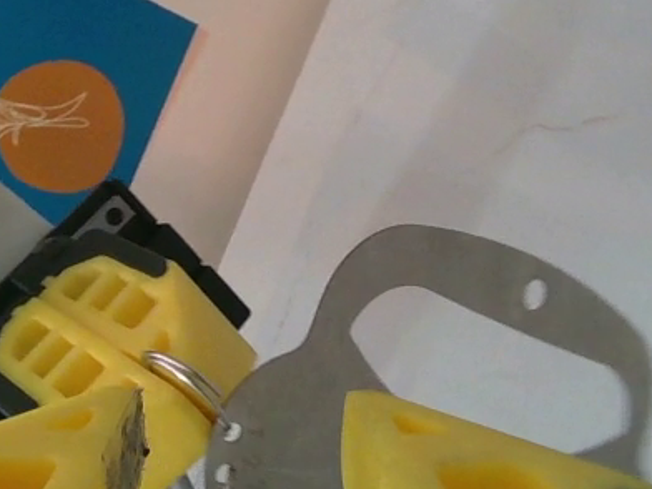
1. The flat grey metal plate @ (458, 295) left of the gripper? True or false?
false
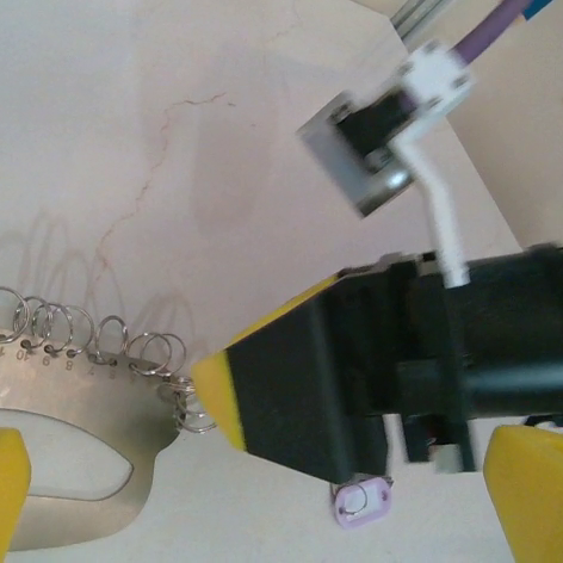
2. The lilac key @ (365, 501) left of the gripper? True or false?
false
